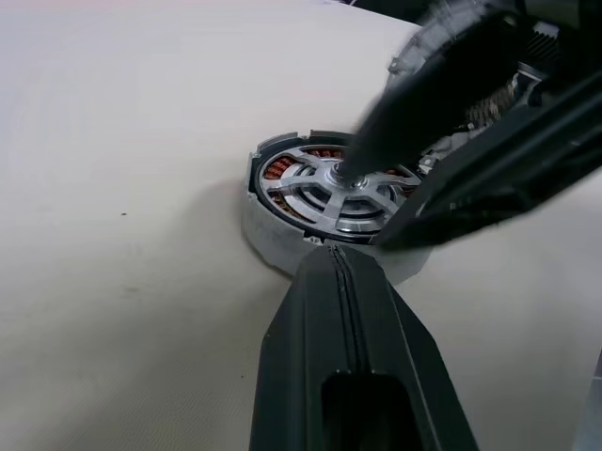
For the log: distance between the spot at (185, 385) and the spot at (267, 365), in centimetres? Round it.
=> 7 cm
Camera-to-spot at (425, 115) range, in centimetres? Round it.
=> 14 cm
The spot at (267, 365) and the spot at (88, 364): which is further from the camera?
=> the spot at (88, 364)
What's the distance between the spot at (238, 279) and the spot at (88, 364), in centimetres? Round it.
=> 6 cm
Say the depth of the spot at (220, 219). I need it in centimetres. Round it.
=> 18 cm
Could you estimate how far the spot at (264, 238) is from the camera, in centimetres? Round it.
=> 16 cm
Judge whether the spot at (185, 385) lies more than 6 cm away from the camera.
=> yes
